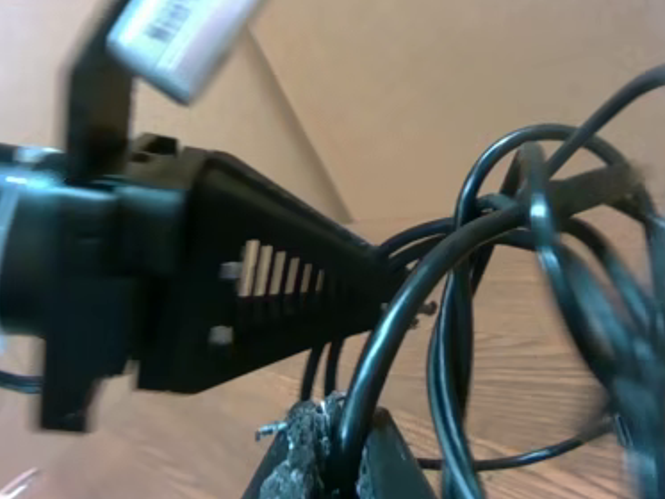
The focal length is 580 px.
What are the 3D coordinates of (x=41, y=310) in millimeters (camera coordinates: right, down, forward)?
(-79, 16, 160)

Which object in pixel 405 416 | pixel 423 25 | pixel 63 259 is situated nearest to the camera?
pixel 63 259

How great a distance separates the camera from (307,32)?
0.93m

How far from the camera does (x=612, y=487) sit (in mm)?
379

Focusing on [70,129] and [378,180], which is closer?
[70,129]

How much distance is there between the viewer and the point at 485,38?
693 mm

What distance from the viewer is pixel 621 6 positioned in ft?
1.84

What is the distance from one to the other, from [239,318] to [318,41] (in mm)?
824

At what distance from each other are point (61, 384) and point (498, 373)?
45.7 cm

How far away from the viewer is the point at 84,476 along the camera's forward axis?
2.626 feet

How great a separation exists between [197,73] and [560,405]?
0.42 metres

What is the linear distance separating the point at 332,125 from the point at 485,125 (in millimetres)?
330

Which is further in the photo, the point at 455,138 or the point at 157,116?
the point at 157,116

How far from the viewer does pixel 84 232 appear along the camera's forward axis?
0.457 feet

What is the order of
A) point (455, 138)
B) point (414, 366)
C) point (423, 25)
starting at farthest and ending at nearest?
point (455, 138) → point (423, 25) → point (414, 366)

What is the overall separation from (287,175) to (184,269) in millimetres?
969

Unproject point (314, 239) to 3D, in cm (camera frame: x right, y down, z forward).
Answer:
(-0.5, -0.3, 18.0)

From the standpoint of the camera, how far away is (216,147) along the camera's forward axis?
1.04 metres

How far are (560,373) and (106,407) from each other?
76.2 centimetres

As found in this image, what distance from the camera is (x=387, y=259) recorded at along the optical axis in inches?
7.83

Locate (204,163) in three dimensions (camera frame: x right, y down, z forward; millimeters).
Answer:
(-39, -27, 178)

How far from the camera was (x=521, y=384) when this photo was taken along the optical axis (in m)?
0.51

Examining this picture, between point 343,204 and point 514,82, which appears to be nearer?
point 514,82
